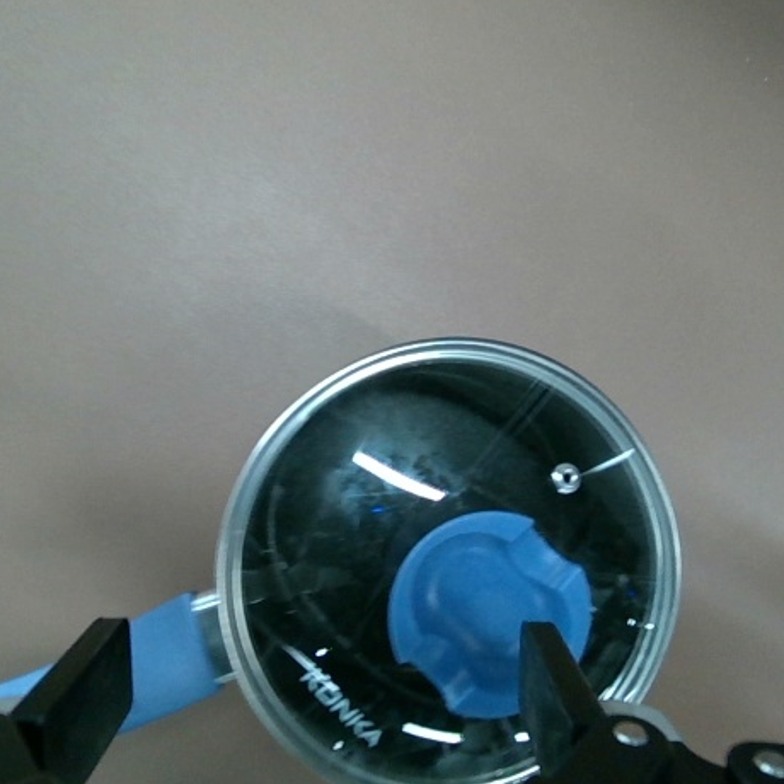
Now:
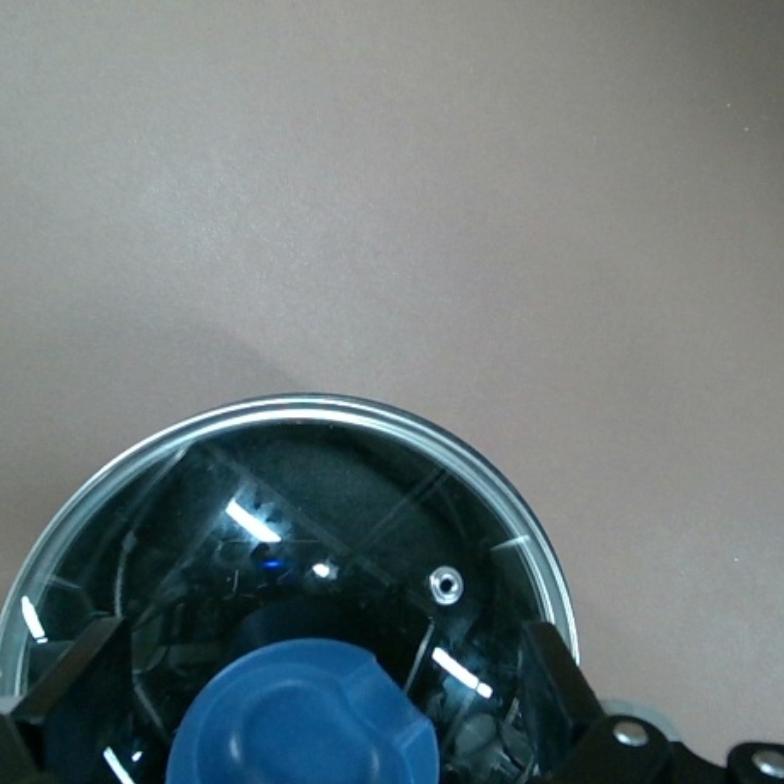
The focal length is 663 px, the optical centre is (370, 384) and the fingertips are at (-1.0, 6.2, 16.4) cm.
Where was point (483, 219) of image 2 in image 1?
[542, 185]
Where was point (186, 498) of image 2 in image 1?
[337, 442]
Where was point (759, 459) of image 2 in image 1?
out of view
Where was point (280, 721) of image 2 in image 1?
[463, 578]
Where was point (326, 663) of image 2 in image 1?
[493, 531]
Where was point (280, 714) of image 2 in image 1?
[463, 573]
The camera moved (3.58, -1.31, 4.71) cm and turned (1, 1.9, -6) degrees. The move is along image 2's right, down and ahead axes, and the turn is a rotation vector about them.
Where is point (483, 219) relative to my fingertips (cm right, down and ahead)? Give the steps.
In image 1: (542, 185)
Lens distortion: small
With the camera's turn undone = (542, 185) rotated by (-1, -1.9, 6) degrees = (537, 217)
Disparity in x = 537 − 483 = 54 px
Pixels from centre = 537 − 370 = 167 px
Depth = (focal length × move right − pixels from centre × move ahead) / disparity = (663 × 3.58 − 167 × 4.71) / 54 = (2373.54 − 786.57) / 54 = 1586.97 / 54 = 29.4 cm
Right of the camera = (x − centre x) × depth / focal length = (483 − 370) × 29.4 / 663 = 5.0 cm
Down from the camera = (y − centre y) × depth / focal length = (219 − 384) × 29.4 / 663 = -7.3 cm
Offset = (right, down, depth) − fingertips = (5.0, -7.3, 29.4) − (-1.0, 6.2, 16.4) = (6.0, -13.5, 13.0) cm
Between the fingers? no
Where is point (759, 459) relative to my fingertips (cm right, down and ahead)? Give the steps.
In image 1: out of view, so can't triangulate
Depth ≈ 30.3 cm
Right of the camera ≈ 18.0 cm
Down from the camera ≈ 3.5 cm
Offset = (right, down, depth) − fingertips = (18.0, 3.5, 30.3) − (-1.0, 6.2, 16.4) = (19.0, -2.7, 13.9) cm
Between the fingers? no
